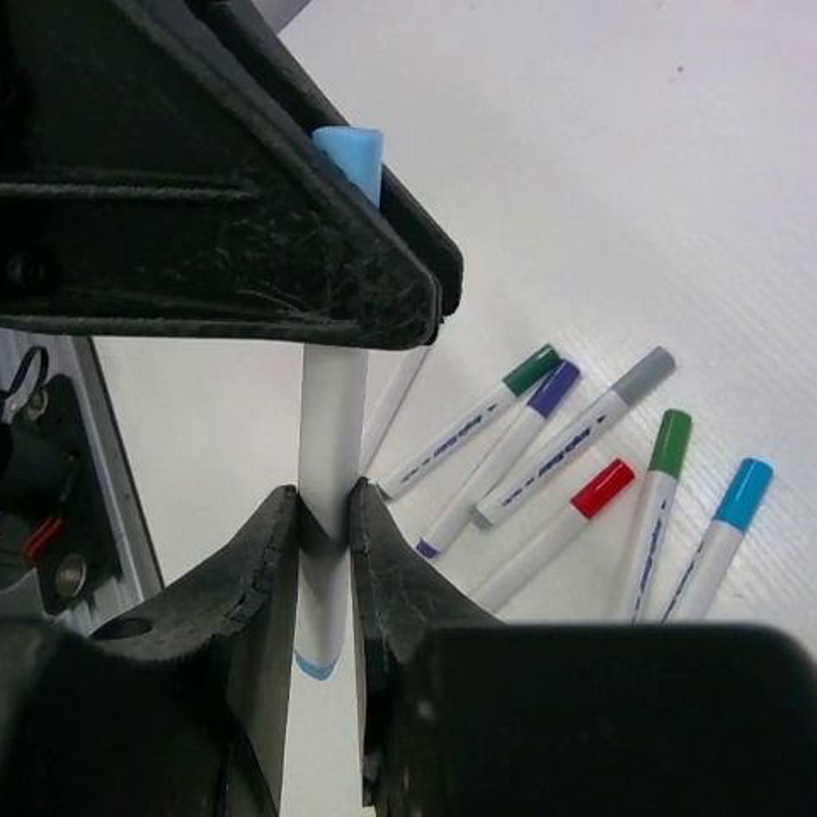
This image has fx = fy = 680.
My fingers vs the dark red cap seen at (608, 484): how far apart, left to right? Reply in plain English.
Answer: The lateral shift required before the jaws line up with the dark red cap seen at (608, 484) is 12.3cm to the right.
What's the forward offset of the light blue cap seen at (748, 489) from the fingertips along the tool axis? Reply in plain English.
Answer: The remaining forward travel before the fingers are even with the light blue cap seen at (748, 489) is 7.0cm.
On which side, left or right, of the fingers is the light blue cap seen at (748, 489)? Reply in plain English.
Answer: The light blue cap seen at (748, 489) lies to the gripper's right.
